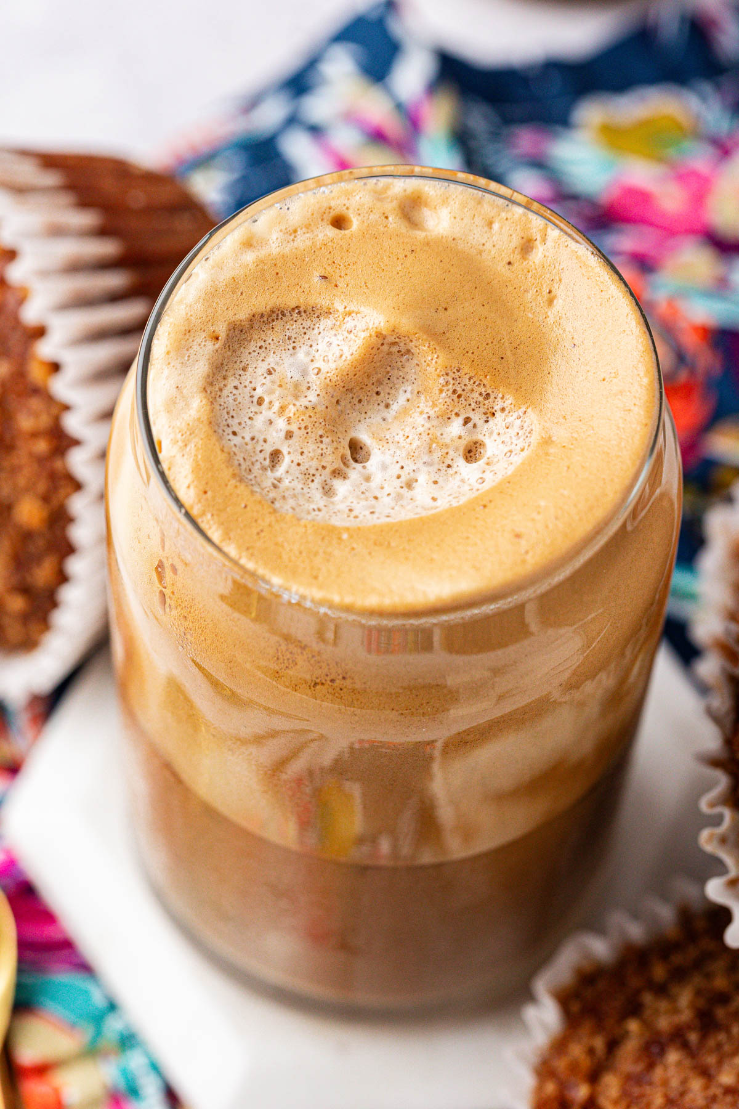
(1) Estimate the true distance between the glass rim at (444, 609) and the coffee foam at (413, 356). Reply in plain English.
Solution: distance from the glass rim at (444, 609) to the coffee foam at (413, 356) is roughly 39mm
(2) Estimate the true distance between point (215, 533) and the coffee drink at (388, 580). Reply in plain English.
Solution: distance from point (215, 533) to the coffee drink at (388, 580) is roughly 22mm
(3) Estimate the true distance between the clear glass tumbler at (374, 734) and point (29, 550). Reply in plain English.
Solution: distance from the clear glass tumbler at (374, 734) to point (29, 550) is roughly 115mm
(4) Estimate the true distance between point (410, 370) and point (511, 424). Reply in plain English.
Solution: distance from point (410, 370) to point (511, 424) is roughly 15mm
